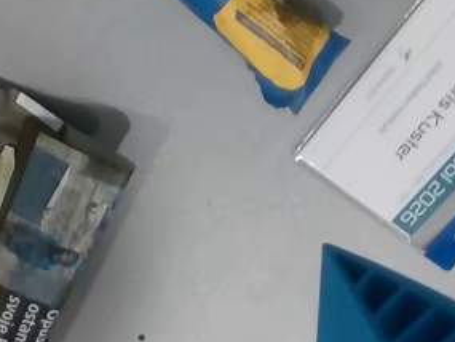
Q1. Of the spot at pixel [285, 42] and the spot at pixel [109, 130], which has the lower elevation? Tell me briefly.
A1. The one that's lower is the spot at pixel [109, 130].

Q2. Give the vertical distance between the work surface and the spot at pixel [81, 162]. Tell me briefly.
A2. Measured up from the work surface, the spot at pixel [81, 162] is at 2.7cm.

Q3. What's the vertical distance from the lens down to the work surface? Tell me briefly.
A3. The lens's height over the work surface is 42.8cm.

